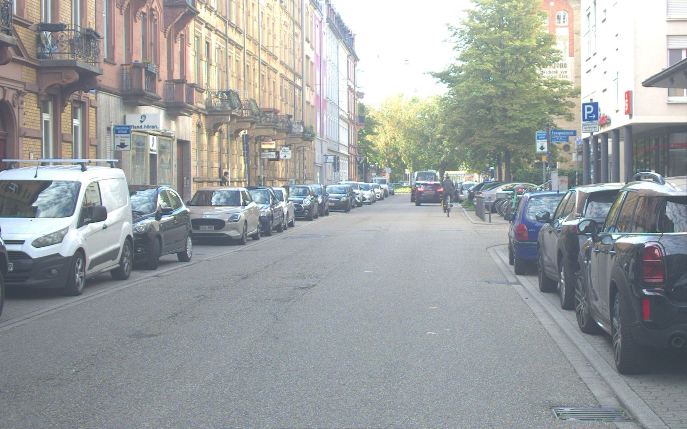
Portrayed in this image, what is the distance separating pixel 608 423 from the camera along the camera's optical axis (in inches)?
320

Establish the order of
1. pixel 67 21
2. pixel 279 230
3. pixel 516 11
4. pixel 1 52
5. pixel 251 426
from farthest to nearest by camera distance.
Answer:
pixel 516 11, pixel 279 230, pixel 67 21, pixel 1 52, pixel 251 426

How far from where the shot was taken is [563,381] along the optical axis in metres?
9.61

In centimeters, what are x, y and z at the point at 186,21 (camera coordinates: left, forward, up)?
(568, 4508, 688)

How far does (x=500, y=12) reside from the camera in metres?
62.8

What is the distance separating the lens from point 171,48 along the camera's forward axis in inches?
1687

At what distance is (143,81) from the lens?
3791cm

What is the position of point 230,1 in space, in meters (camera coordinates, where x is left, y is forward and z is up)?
(4.96, 54.86, 9.29)

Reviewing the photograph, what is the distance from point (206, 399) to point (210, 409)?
0.27m

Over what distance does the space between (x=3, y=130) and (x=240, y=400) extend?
19792 millimetres

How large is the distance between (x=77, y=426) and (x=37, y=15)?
22670 millimetres

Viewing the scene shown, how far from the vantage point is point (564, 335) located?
1256 centimetres

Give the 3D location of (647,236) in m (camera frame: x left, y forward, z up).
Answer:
(-2.38, 9.52, -0.20)

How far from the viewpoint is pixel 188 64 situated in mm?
45595

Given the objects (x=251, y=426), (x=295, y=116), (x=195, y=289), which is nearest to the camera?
(x=251, y=426)

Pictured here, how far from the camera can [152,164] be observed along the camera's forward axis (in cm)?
4079

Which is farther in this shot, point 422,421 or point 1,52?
point 1,52

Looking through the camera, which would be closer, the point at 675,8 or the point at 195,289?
the point at 195,289

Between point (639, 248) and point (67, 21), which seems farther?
point (67, 21)

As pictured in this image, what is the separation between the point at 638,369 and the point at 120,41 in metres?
29.4

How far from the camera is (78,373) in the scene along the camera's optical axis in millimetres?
9872

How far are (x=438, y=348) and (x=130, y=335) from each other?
319 cm

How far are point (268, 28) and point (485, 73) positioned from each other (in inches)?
475
